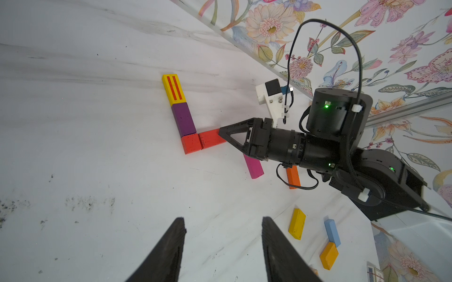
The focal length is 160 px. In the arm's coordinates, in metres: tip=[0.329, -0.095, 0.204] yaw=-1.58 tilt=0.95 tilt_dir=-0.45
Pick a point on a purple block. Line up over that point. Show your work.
Purple block: at (181, 112)
Spot straight below the gripper: (161, 211)
Gap right in the picture: about 0.012 m
Gap up in the picture: about 0.160 m
Picture right, in the arm's axes = (cos(yaw), sin(yaw)) = (cos(-1.58), sin(-1.58)) = (-0.009, -1.000)
Picture up, in the arm's axes = (-sin(yaw), cos(yaw)) = (1.000, -0.009)
Move = gap right * picture right + gap up * picture up = 0.012 * (-0.009, -1.000) + 0.160 * (1.000, -0.009) = (0.160, -0.013) m
New position = tip + move = (0.329, -0.095) + (0.160, -0.013) = (0.489, -0.108) m
Length of the move = sqrt(0.160^2 + (-0.013)^2) = 0.161 m
Already lined up (within 0.02 m)? 0.161 >= 0.02, so no
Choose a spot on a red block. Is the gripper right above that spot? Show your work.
Red block: at (211, 139)
Spot straight below the gripper: (161, 211)
Gap right in the picture: about 0.075 m
Gap up in the picture: about 0.121 m
Picture right, in the arm's axes = (cos(yaw), sin(yaw)) = (cos(-1.58), sin(-1.58)) = (-0.009, -1.000)
Picture up, in the arm's axes = (-sin(yaw), cos(yaw)) = (1.000, -0.009)
Move = gap right * picture right + gap up * picture up = 0.075 * (-0.009, -1.000) + 0.121 * (1.000, -0.009) = (0.120, -0.076) m
New position = tip + move = (0.329, -0.095) + (0.120, -0.076) = (0.449, -0.171) m
Length of the move = sqrt(0.120^2 + (-0.076)^2) = 0.142 m
Lined up (within 0.02 m)? 0.142 >= 0.02, so no
